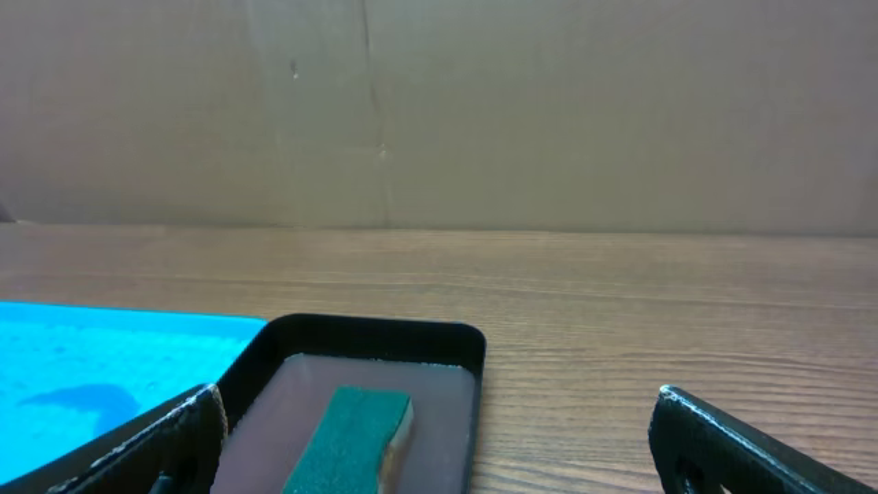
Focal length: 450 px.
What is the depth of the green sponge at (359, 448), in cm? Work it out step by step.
Physical size ~ 5.5 cm
Edges: (314, 433), (398, 461)
Size in the image = sqrt((398 - 314)**2 + (461 - 433)**2) = 89 px
Depth = focal length * physical size / size in the image = 450 * 5.5 / 89 = 27.8 cm
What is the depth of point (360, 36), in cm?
53.9
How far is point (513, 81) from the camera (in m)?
0.54
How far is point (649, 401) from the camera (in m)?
0.33
